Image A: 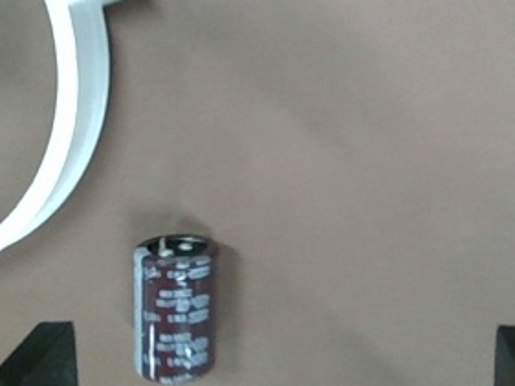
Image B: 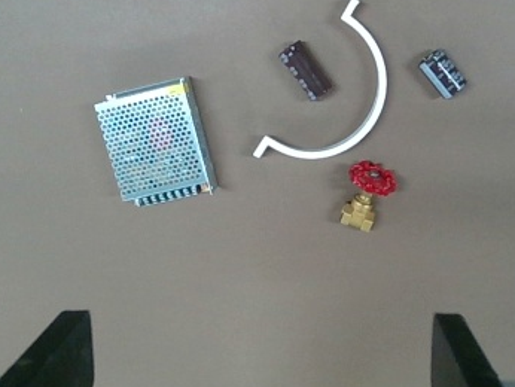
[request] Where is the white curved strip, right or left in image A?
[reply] left
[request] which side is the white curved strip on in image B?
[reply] right
